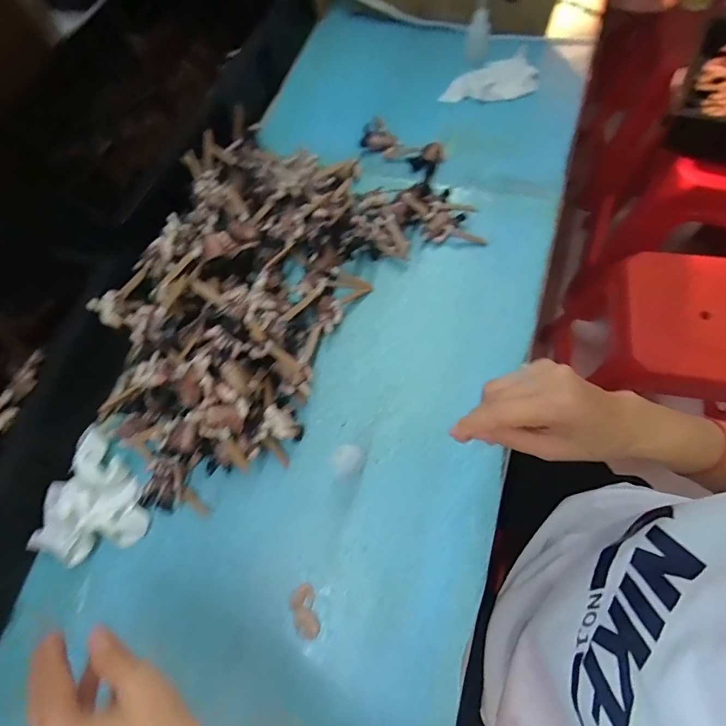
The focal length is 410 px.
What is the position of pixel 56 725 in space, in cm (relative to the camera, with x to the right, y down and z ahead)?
(-16.5, 19.5, 22.2)

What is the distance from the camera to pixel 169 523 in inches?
16.06

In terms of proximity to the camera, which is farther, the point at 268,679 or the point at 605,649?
the point at 268,679

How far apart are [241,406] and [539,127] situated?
51.9 centimetres

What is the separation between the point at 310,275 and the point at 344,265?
4.2cm

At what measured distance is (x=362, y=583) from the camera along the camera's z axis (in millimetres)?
374

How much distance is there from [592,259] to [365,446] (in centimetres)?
132.9

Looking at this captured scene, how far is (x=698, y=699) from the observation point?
18.6 cm

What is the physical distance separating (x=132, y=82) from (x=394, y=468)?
69.1cm

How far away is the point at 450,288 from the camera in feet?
1.597

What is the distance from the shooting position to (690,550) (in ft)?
0.819

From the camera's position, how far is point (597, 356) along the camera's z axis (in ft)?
3.811

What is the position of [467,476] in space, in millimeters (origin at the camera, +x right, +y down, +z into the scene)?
(102, 110, 402)

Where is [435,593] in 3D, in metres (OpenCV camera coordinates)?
(0.065, 0.205, 0.366)

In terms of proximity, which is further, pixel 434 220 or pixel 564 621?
pixel 434 220

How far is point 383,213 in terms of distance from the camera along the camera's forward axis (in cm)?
49.7

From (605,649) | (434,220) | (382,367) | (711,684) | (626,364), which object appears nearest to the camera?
(711,684)

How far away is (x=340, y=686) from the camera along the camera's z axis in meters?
0.341

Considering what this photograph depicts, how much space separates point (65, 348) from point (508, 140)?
0.620 meters

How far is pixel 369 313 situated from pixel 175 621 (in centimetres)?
35.6

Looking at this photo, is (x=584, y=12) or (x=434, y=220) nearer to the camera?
(x=434, y=220)

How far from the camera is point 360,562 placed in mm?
382

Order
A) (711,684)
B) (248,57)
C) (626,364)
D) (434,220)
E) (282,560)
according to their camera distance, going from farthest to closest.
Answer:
(626,364), (248,57), (434,220), (282,560), (711,684)
